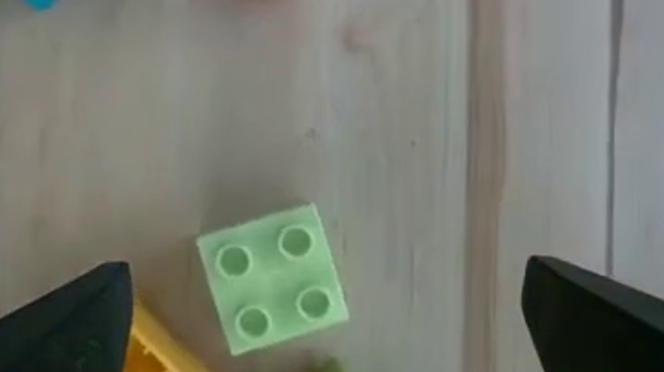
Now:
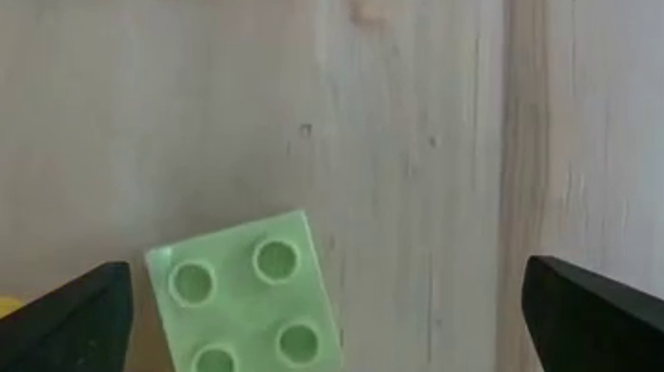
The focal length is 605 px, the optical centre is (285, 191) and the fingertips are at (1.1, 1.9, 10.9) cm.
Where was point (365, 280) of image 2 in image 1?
[362, 253]
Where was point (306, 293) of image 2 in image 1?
[319, 266]
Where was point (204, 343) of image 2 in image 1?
[244, 305]
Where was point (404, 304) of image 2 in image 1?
[392, 270]
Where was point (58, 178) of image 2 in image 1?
[118, 178]
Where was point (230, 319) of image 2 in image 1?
[263, 287]
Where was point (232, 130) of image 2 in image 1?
[254, 138]
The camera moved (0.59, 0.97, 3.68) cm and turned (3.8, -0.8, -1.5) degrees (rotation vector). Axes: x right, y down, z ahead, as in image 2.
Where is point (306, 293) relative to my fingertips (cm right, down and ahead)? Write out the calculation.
Match in image 1: (319, 266)
Lens distortion: small
With the camera's turn undone = (319, 266) rotated by (-3.8, 0.8, 1.5) degrees = (325, 308)
Parallax in x = 325 − 306 = 19 px
Pixels from centre = 325 − 285 = 40 px
Depth = (focal length × move right − pixels from centre × move ahead) ÷ parallax = (605 × 0.59 − 40 × 3.68) ÷ 19 = (356.95 − 147.2) ÷ 19 = 209.75 ÷ 19 = 11.0 cm
Right of the camera = (x − centre x) × depth ÷ focal length = (306 − 285) × 11.0 ÷ 605 = 0.4 cm
Down from the camera = (y − centre y) × depth ÷ focal length = (293 − 191) × 11.0 ÷ 605 = 1.9 cm
From the fingertips = (right, down, depth) − fingertips = (0.4, 1.9, 11.0) − (1.1, 1.9, 10.9) = (-0.7, 0.0, 0.1) cm
Between the fingers? yes
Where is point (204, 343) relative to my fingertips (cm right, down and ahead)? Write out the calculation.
Match in image 1: (244, 305)
Lens distortion: small
With the camera's turn undone = (244, 305) rotated by (-3.8, 0.8, 1.5) degrees = (248, 346)
Parallax in x = 248 − 204 = 44 px
Pixels from centre = 248 − 285 = -37 px
Depth = (focal length × move right − pixels from centre × move ahead) ÷ parallax = (605 × 0.59 − (-37) × 3.68) ÷ 44 = (356.95 − (-136.16)) ÷ 44 = 493.11 ÷ 44 = 11.2 cm
Right of the camera = (x − centre x) × depth ÷ focal length = (204 − 285) × 11.2 ÷ 605 = -1.5 cm
Down from the camera = (y − centre y) × depth ÷ focal length = (343 − 191) × 11.2 ÷ 605 = 2.8 cm
From the fingertips = (right, down, depth) − fingertips = (-1.5, 2.8, 11.2) − (1.1, 1.9, 10.9) = (-2.6, 0.9, 0.3) cm
Between the fingers? maybe
